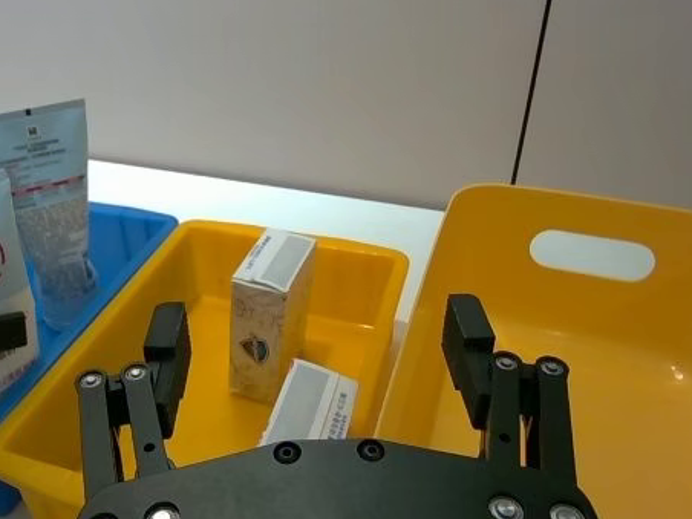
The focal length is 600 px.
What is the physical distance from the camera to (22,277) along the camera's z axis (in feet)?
0.98

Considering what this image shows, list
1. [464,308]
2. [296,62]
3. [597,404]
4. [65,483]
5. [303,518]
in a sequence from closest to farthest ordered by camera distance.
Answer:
1. [303,518]
2. [464,308]
3. [65,483]
4. [597,404]
5. [296,62]

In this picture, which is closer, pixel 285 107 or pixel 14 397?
pixel 14 397

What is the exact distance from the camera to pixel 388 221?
589mm

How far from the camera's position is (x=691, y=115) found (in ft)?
1.62

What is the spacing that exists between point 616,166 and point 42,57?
1.886ft

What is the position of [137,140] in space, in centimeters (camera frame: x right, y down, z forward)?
(-23.0, -13.2, 64.1)

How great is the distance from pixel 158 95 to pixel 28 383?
375mm

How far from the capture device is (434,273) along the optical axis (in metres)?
0.37

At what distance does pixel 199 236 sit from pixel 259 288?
133 millimetres

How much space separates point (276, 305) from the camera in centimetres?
33.7

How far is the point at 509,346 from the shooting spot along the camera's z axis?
44.0 centimetres

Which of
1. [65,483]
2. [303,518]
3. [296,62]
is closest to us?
[303,518]

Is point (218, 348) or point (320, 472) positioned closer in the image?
point (320, 472)

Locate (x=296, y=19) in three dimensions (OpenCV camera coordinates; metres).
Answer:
(-0.044, -0.212, 0.523)

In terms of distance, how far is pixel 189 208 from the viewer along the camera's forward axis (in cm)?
59.0

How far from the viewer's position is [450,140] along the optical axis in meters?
0.55

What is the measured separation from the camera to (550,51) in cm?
49.0

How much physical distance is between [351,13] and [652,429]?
1.261ft

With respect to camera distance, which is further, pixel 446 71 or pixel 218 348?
pixel 446 71

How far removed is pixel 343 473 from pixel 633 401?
34.9 centimetres

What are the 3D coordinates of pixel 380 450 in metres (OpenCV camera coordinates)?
(0.007, 0.038, 0.123)

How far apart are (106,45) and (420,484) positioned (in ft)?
1.94
